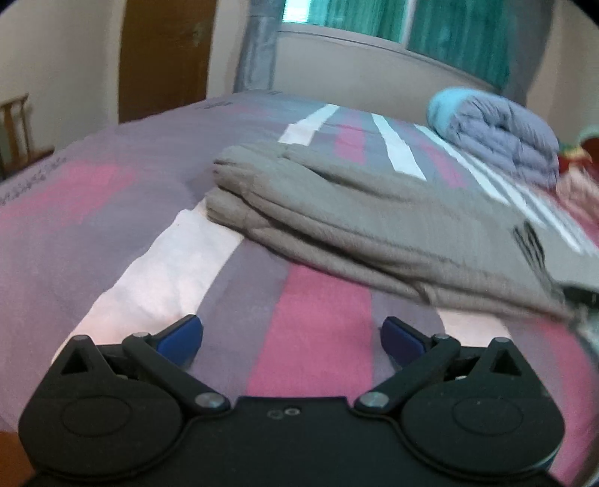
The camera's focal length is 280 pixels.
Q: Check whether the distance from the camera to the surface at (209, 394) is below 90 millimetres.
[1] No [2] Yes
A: [2] Yes
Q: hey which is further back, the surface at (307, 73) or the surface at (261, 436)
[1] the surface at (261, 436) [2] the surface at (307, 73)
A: [2] the surface at (307, 73)
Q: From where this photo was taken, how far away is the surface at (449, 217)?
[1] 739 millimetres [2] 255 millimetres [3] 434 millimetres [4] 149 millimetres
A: [2] 255 millimetres
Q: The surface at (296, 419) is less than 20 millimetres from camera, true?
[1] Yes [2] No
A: [2] No
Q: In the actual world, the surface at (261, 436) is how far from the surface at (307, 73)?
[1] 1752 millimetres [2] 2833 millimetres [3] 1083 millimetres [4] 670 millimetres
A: [1] 1752 millimetres
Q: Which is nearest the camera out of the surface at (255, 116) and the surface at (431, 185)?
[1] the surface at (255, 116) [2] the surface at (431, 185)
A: [2] the surface at (431, 185)
